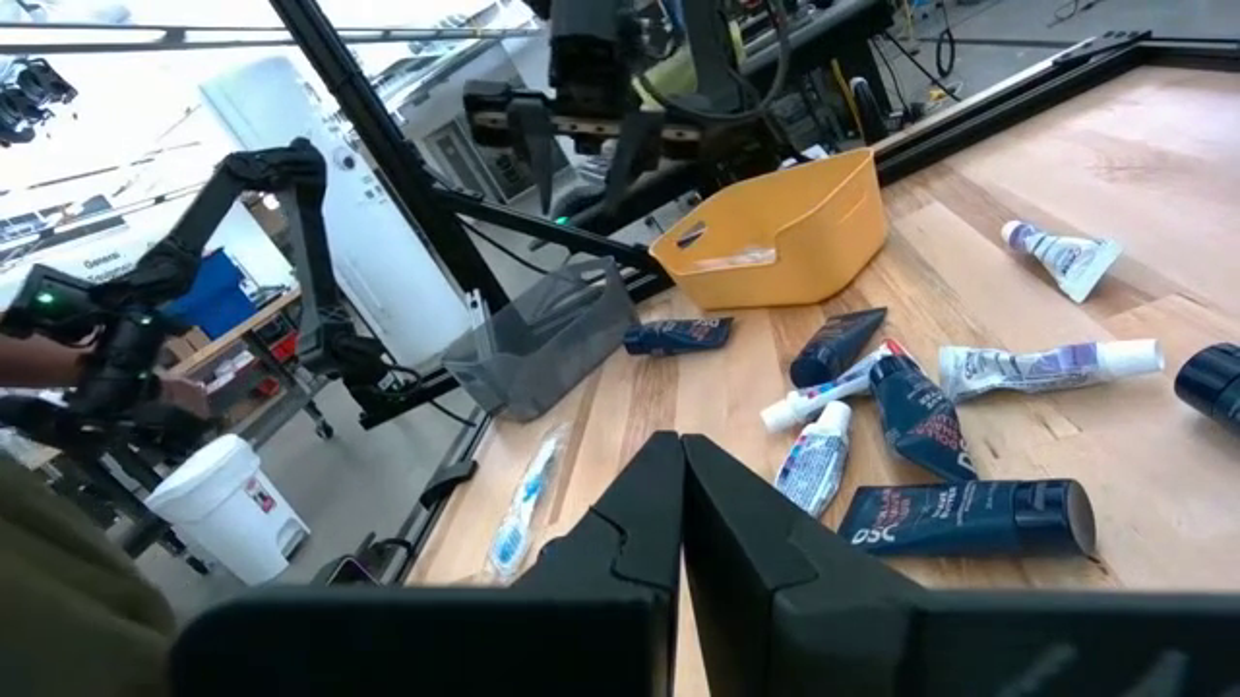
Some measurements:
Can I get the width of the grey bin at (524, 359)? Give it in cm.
20
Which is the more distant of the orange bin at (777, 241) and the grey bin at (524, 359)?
grey bin
